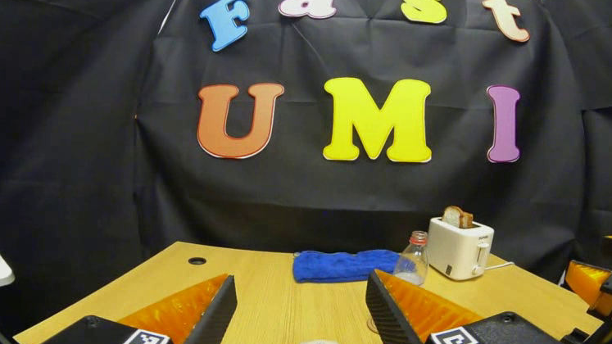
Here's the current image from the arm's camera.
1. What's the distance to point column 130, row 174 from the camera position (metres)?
0.784
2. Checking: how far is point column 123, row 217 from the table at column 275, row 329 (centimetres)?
70.1
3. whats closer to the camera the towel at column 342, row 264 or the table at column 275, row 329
table
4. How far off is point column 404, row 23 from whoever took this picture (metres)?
0.749
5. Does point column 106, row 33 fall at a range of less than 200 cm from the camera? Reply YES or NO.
YES
